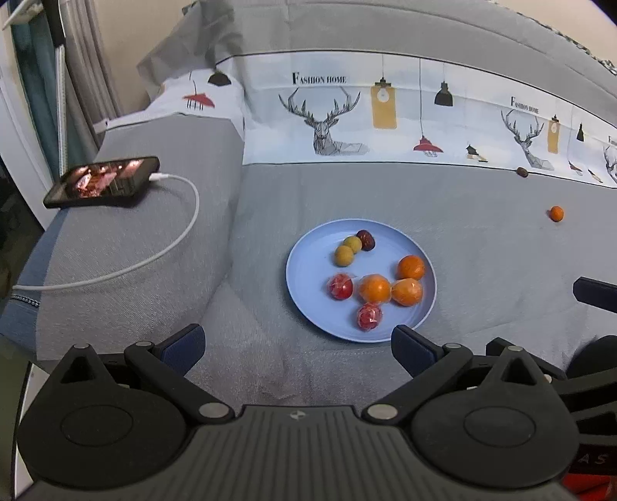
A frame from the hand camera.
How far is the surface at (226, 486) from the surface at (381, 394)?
28.5 centimetres
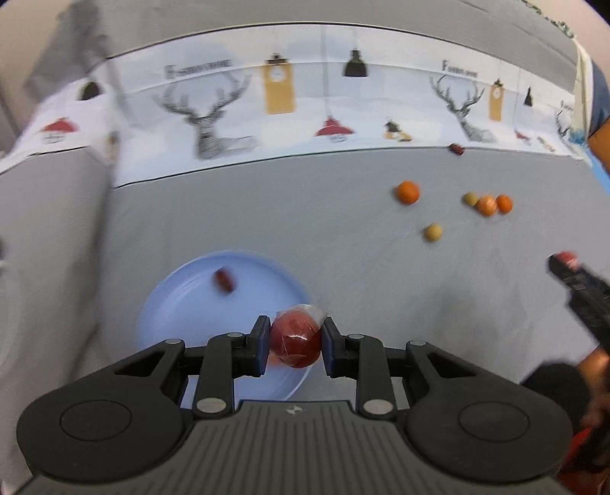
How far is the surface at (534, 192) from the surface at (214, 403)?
72.2 centimetres
